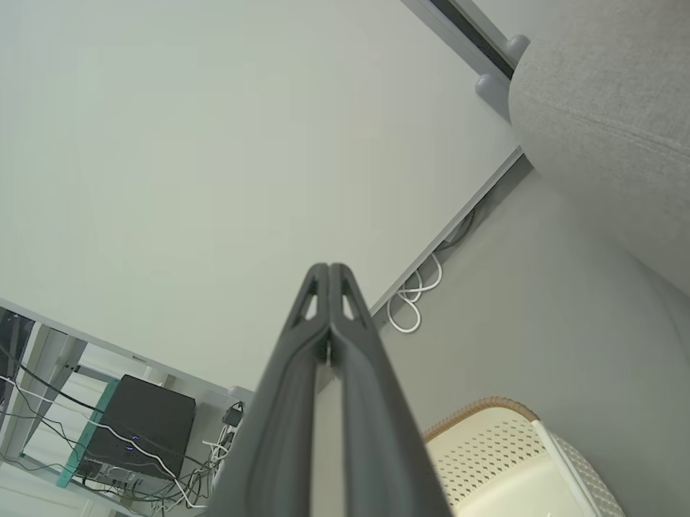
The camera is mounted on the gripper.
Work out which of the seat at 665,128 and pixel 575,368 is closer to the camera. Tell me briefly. Going with the seat at 665,128.
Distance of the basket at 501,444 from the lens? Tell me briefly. I'd estimate 46.9 cm.
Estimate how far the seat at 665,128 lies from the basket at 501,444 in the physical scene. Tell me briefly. Best guess: 41.8 cm.
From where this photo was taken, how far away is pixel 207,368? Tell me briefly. Estimated at 92.9 cm.
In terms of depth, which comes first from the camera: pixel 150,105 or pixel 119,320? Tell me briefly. Pixel 150,105 is closest.
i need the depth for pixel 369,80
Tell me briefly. Approximately 62.4 cm.
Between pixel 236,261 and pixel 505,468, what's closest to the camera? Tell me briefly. Going with pixel 505,468.
